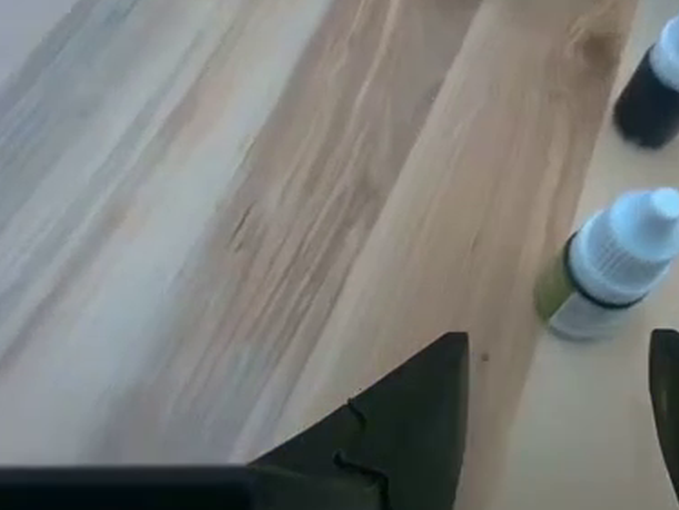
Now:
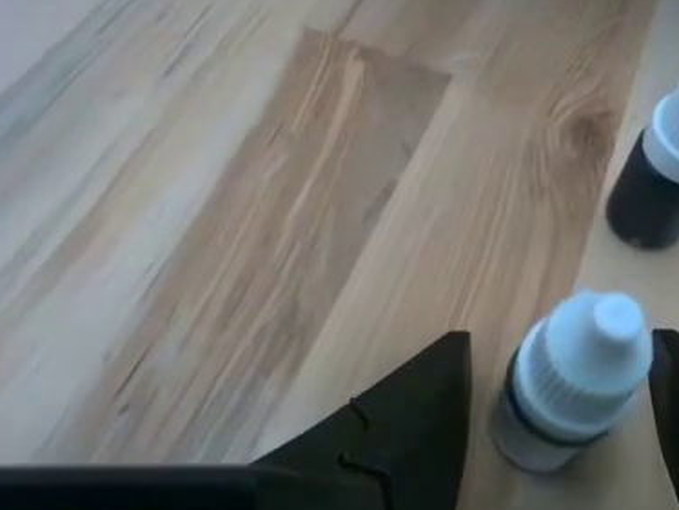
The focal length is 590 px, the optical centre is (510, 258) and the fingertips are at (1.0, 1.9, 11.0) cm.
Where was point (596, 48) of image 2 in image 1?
out of view
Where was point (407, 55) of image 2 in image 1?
out of view
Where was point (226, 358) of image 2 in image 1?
[316, 212]
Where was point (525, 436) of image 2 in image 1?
[573, 301]
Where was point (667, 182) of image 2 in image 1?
[668, 90]
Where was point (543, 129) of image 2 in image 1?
[561, 45]
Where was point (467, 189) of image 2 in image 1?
[499, 92]
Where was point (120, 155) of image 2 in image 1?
[207, 44]
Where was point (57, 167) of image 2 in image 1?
[154, 52]
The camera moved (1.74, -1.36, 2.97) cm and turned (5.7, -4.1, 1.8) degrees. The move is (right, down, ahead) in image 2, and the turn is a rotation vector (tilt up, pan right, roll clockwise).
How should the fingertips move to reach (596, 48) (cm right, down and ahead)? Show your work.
Same point in image 1: out of view, so can't triangulate
Depth by eye ≈ 16.4 cm
Right of the camera = (x - centre x) · depth / focal length = (596 - 510) · 16.4 / 590 = 2.4 cm
Down from the camera = (y - centre y) · depth / focal length = (48 - 258) · 16.4 / 590 = -5.8 cm
From the fingertips = (right, down, depth) - fingertips = (2.4, -5.8, 16.4) - (1.0, 1.9, 11.0) = (1.4, -7.7, 5.4) cm
Would the fingertips close on that exact spot? no
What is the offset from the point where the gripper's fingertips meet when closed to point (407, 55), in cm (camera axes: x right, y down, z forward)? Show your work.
Same point in image 1: out of view, so can't triangulate
Depth by eye ≈ 15.2 cm
Right of the camera = (x - centre x) · depth / focal length = (407 - 510) · 15.2 / 590 = -2.7 cm
Down from the camera = (y - centre y) · depth / focal length = (55 - 258) · 15.2 / 590 = -5.2 cm
From the fingertips = (right, down, depth) - fingertips = (-2.7, -5.2, 15.2) - (1.0, 1.9, 11.0) = (-3.7, -7.1, 4.2) cm
Would the fingertips close on that exact spot? no
